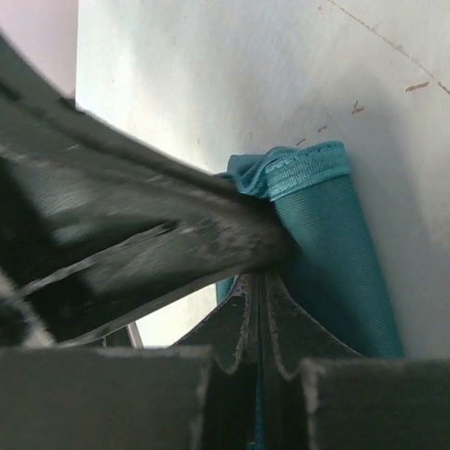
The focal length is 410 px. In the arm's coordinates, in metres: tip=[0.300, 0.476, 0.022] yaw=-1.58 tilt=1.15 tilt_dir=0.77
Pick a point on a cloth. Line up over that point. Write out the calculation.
Cloth: pixel (334, 280)
Where the gripper would land: (259, 271)
Gap right in the picture ≈ 0.042 m
Gap up in the picture ≈ 0.008 m, ignoring height (the point only appears below the landing spot because of the viewpoint)
Picture right, in the arm's axes = (cos(yaw), sin(yaw)) = (cos(-1.58), sin(-1.58)) = (-0.009, -1.000)
Picture up, in the arm's axes = (-sin(yaw), cos(yaw)) = (1.000, -0.009)
Move = gap right × picture right + gap up × picture up = 0.042 × (-0.009, -1.000) + 0.008 × (1.000, -0.009) = (0.008, -0.042) m
New position = tip + move = (0.300, 0.476) + (0.008, -0.042) = (0.308, 0.434) m
Distance to move = √(0.008² + (-0.042)²) = 0.043 m
Lined up already (within 0.02 m)? 0.043 ≥ 0.02, so no
